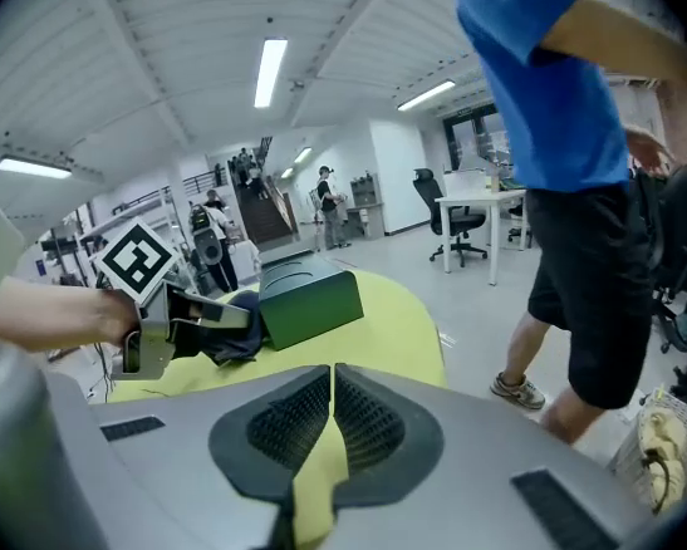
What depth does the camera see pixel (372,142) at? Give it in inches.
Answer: Approx. 130.1 inches
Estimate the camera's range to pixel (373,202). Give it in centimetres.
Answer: Approx. 387.5 centimetres
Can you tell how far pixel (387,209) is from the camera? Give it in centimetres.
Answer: Approx. 378.7 centimetres
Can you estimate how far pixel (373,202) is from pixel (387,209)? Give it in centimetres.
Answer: Approx. 33.0 centimetres
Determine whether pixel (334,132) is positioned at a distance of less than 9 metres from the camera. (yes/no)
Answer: Yes
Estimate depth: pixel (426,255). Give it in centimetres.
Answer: Approx. 249.1 centimetres
